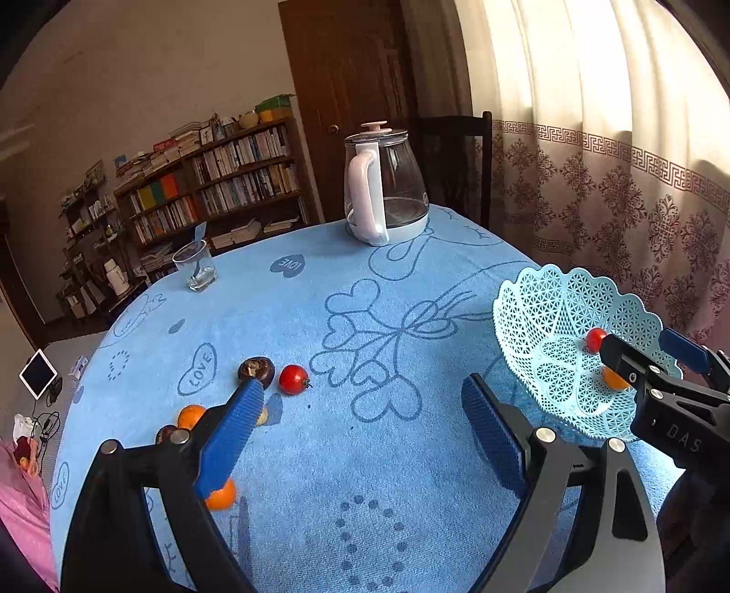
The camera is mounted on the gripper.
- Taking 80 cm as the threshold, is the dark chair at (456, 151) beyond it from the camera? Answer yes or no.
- Yes.
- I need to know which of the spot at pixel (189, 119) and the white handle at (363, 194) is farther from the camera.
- The spot at pixel (189, 119) is more distant.
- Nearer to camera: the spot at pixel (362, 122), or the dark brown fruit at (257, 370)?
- The dark brown fruit at (257, 370) is closer.
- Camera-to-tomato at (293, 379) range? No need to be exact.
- It's 25 cm away.
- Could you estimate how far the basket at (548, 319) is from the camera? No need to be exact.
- Estimated at 26 cm.
